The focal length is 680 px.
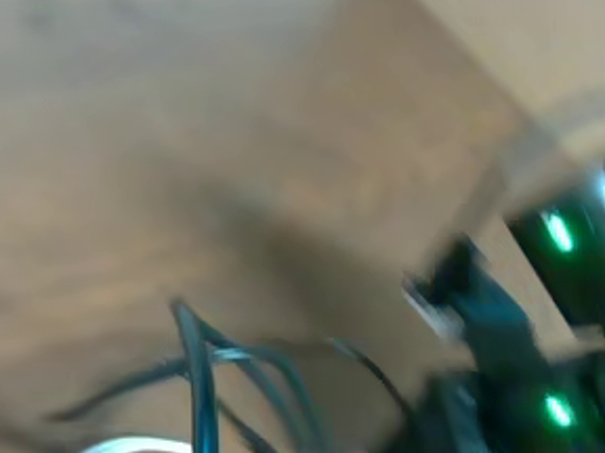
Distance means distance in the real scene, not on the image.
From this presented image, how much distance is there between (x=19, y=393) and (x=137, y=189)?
0.610ft

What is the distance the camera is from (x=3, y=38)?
516mm

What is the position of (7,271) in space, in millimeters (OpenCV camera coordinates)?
(-180, 27, 396)

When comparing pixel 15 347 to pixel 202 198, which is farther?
pixel 202 198

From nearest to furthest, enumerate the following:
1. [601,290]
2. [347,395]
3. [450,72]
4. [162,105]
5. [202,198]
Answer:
[601,290] < [347,395] < [202,198] < [162,105] < [450,72]

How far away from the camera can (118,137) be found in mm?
515

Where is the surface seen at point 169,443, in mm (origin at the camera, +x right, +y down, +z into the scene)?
(-78, 127, 384)

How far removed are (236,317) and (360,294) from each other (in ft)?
0.40

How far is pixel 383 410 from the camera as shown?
0.49 meters

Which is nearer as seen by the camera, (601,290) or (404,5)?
(601,290)

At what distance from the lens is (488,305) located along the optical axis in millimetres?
372

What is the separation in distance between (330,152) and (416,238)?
0.11 metres

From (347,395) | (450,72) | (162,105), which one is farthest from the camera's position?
(450,72)

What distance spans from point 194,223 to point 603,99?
56.7cm

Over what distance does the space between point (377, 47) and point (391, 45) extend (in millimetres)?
30

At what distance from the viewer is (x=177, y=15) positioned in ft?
2.15

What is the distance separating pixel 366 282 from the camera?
0.56 metres

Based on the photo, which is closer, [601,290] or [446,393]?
[601,290]

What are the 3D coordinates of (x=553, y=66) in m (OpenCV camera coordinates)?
(0.292, -0.188, 0.875)

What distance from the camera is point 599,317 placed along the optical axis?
28.3 cm

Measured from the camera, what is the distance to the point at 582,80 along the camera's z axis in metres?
0.86

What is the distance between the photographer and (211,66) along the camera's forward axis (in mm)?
633

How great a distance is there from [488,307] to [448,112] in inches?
18.64
